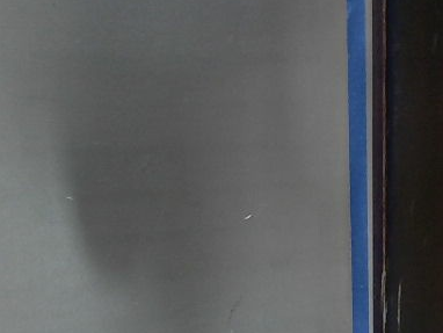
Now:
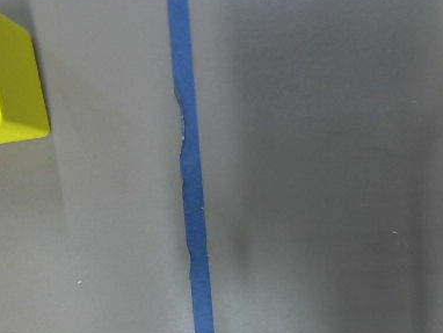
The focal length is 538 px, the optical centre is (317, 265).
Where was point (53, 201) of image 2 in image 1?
out of view
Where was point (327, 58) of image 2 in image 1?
out of view
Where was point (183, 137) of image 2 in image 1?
out of view
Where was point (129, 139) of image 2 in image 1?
out of view
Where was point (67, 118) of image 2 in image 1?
out of view
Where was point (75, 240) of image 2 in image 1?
out of view
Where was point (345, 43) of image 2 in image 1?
out of view
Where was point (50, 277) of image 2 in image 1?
out of view
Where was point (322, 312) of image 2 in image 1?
out of view
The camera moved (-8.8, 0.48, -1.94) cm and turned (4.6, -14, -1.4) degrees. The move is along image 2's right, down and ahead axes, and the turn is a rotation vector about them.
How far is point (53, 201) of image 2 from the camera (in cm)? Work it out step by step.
Same point in image 1: out of view, so can't triangulate
Depth by eye ≈ 26.5 cm
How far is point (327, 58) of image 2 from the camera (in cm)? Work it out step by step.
Same point in image 1: out of view, so can't triangulate
Depth by eye ≈ 26.5 cm
